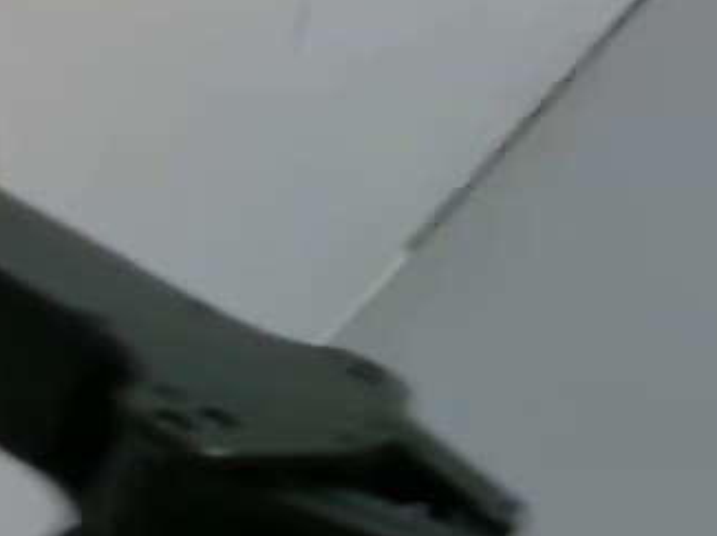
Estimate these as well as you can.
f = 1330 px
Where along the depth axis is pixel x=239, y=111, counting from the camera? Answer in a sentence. Looking through the camera, pixel x=239, y=111 is about 78.2 centimeters away.
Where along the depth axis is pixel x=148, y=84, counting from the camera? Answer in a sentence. Looking through the camera, pixel x=148, y=84 is about 75.2 centimeters away.
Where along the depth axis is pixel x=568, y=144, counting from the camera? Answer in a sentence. Looking through the camera, pixel x=568, y=144 is about 84.2 centimeters away.
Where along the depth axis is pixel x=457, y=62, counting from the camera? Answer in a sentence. Looking through the camera, pixel x=457, y=62 is about 84.3 centimeters away.
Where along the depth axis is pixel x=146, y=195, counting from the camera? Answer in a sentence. Looking through the camera, pixel x=146, y=195 is about 77.1 centimeters away.
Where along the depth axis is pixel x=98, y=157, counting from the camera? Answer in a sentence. Looking through the camera, pixel x=98, y=157 is about 75.0 centimeters away.
